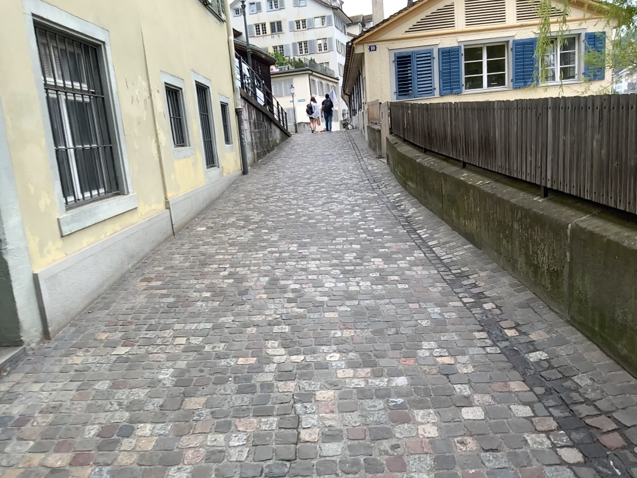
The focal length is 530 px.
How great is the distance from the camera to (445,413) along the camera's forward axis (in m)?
2.44

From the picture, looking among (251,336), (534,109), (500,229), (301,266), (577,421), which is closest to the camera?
(577,421)

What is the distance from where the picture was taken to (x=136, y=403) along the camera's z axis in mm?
2652

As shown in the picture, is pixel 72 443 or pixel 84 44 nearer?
pixel 72 443

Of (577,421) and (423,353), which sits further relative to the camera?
(423,353)

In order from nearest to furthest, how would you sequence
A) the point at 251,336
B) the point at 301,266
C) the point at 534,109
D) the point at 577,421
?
the point at 577,421 < the point at 251,336 < the point at 534,109 < the point at 301,266

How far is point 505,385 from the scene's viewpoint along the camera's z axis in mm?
2633

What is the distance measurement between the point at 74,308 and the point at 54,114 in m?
1.51

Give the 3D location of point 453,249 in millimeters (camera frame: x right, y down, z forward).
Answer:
(1318, 92, 4996)

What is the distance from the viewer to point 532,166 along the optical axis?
372cm

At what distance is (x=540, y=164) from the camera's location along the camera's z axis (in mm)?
3600

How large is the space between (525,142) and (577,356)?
1641 millimetres

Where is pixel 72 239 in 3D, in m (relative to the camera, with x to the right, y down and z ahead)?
(-1.75, 0.00, 3.85)

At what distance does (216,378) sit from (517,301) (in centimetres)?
207

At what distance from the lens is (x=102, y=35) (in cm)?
491

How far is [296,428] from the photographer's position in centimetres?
238

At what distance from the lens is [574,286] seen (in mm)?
3059

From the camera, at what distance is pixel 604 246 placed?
8.93ft

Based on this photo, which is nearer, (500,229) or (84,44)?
(500,229)

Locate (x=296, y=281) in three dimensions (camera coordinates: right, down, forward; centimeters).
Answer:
(-14, 34, 434)

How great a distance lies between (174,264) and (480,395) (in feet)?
10.7

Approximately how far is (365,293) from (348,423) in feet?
5.46

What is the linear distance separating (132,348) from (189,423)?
3.20 feet
